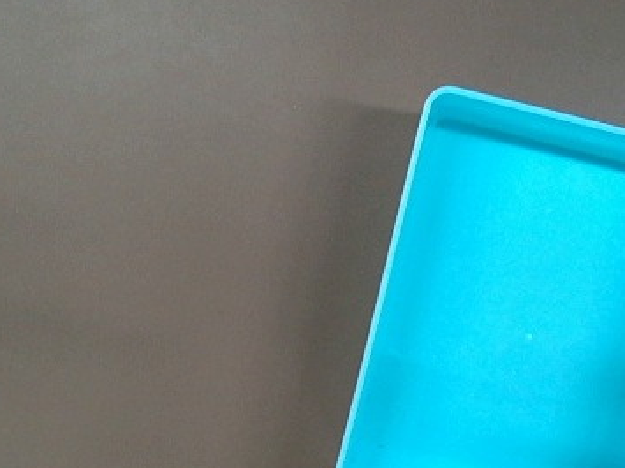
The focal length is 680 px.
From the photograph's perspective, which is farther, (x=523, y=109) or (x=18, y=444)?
(x=18, y=444)

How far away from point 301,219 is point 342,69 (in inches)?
4.57

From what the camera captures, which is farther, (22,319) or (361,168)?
(22,319)

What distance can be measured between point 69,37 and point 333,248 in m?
0.26

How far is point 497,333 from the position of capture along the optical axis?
0.52m

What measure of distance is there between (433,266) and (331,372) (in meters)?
0.12

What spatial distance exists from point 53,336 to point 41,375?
36 millimetres

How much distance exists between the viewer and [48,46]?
0.55 m

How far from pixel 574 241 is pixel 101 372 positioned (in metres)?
0.40

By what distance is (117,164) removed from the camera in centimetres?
55.4

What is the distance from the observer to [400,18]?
51.3 centimetres

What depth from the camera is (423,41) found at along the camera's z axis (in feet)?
1.68

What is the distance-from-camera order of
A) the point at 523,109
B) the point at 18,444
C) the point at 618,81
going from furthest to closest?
the point at 18,444
the point at 618,81
the point at 523,109

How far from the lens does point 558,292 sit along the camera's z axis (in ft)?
1.68

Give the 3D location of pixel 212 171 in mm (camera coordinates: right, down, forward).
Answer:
(-76, -47, 544)

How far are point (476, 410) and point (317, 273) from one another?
0.17m

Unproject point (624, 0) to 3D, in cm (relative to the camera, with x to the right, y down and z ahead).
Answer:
(22.6, -16.9, 48.9)

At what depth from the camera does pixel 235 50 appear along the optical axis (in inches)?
20.98

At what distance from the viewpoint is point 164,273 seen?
55.7cm

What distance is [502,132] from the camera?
507mm

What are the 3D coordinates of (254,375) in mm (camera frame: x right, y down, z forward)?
(-47, 116, 554)

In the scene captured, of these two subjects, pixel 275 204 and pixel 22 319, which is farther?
pixel 22 319

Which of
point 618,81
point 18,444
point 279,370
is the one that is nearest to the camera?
point 618,81
